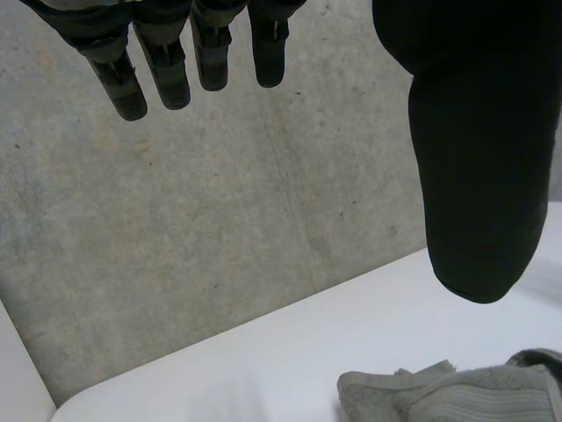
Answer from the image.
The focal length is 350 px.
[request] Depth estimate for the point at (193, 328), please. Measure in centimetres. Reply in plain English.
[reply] In camera coordinates, the point at (193, 328) has a depth of 71.9cm.
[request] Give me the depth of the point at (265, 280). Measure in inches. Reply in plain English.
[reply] From the viewpoint of this photo, the point at (265, 280) is 29.4in away.
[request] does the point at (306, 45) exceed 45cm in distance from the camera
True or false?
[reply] True
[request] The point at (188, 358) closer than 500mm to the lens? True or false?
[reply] False
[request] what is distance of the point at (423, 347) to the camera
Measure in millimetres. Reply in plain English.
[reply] The point at (423, 347) appears at a camera distance of 551mm.
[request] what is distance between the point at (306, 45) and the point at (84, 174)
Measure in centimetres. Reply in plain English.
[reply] Between the point at (306, 45) and the point at (84, 174), the distance is 49.8cm.
